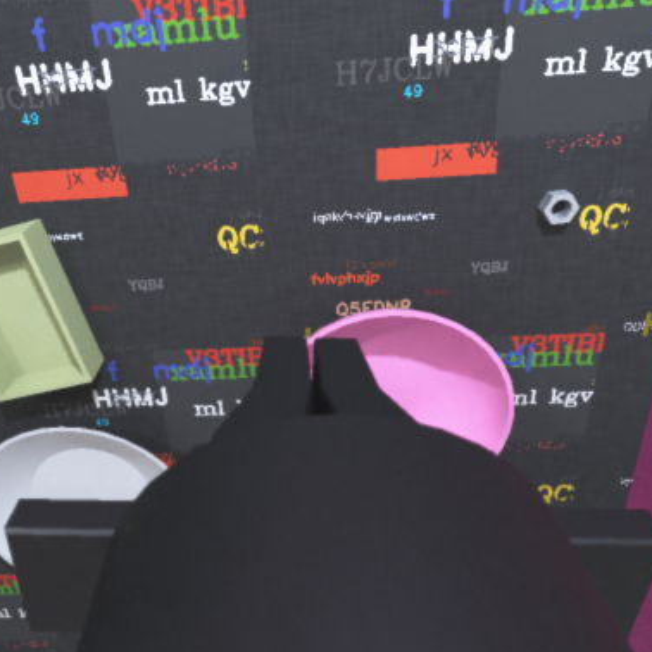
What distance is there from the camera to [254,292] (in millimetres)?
335

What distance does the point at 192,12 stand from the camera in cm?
25.7

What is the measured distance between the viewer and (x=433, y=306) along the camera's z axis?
13.66 inches

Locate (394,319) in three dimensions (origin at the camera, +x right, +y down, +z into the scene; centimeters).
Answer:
(3.9, -0.5, 33.4)

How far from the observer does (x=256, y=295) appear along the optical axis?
33.6 cm

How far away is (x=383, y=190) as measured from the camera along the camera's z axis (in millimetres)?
309

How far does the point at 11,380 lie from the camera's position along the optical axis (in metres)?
0.346

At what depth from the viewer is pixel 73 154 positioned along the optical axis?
0.941ft

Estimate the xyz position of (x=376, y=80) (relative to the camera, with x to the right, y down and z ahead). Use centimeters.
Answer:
(2.6, -12.6, 28.0)

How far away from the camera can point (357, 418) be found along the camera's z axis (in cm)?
6.6

